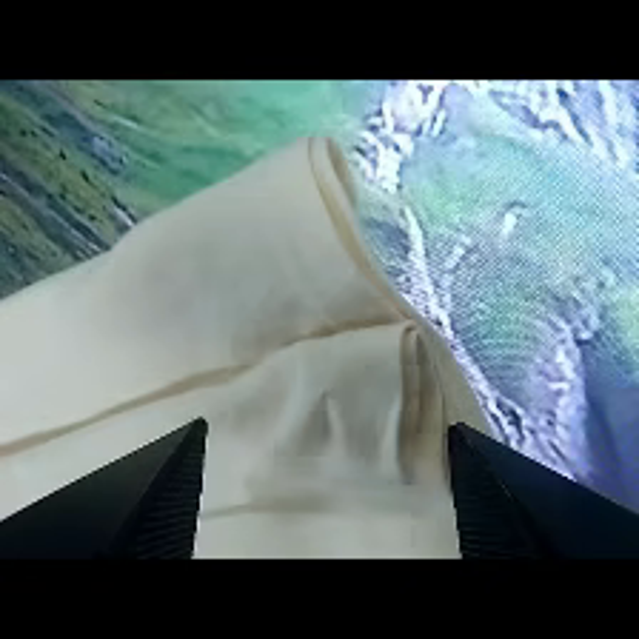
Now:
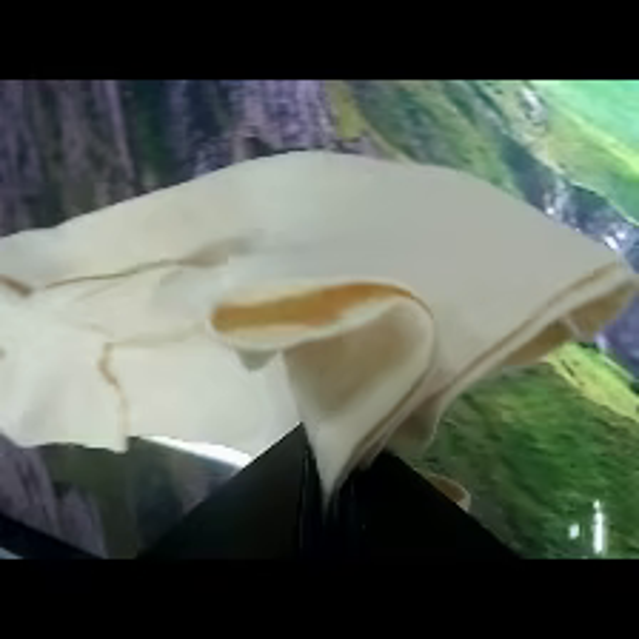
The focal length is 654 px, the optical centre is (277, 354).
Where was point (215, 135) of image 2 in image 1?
out of view
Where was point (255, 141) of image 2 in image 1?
out of view
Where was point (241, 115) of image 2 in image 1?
out of view
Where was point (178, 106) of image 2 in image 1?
out of view
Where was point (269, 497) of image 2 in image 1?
on the gripper
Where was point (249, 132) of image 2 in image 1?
out of view
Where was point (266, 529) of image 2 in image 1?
on the gripper
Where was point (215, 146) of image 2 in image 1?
out of view
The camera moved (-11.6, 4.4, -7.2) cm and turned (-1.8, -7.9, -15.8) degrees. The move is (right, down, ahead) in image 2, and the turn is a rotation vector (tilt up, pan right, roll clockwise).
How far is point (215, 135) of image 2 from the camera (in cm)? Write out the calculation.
Match in image 1: out of view, so can't triangulate
Estimated depth ≈ 40.6 cm
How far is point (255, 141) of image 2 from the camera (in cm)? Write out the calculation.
Match in image 1: out of view, so can't triangulate
Estimated depth ≈ 38.7 cm
